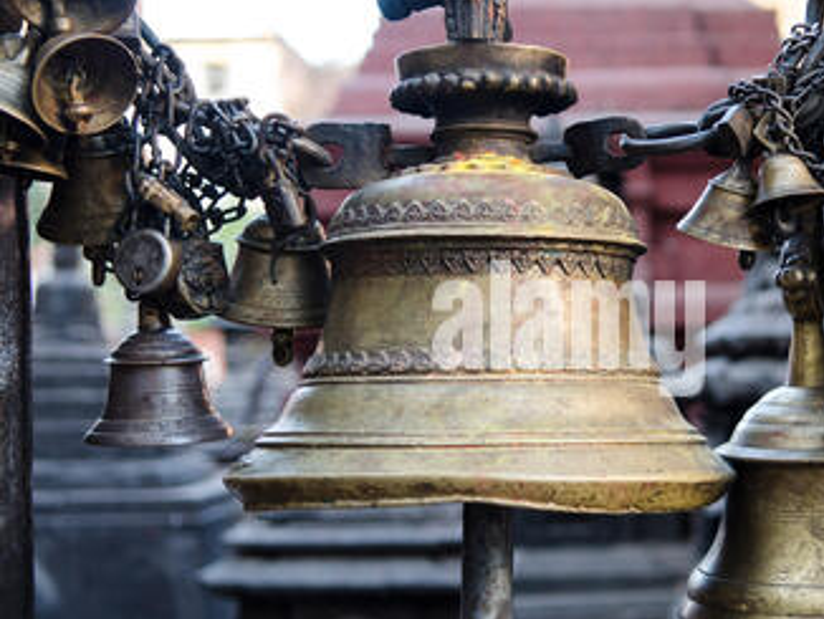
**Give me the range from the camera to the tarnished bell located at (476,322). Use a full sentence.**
The tarnished bell located at (476,322) sits 101 cm from the camera.

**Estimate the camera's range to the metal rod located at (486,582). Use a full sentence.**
The distance between the lens and the metal rod located at (486,582) is 106 cm.

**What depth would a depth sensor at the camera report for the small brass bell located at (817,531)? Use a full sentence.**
The small brass bell located at (817,531) is at a depth of 109 cm.

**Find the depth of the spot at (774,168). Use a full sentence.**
The depth of the spot at (774,168) is 105 cm.

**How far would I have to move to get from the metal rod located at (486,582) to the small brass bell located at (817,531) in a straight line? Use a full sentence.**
The 3D distance between the metal rod located at (486,582) and the small brass bell located at (817,531) comes to 21 cm.

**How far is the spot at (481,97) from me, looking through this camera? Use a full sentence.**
From the lens, the spot at (481,97) is about 104 cm away.

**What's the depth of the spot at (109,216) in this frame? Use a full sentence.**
The spot at (109,216) is at a depth of 111 cm.

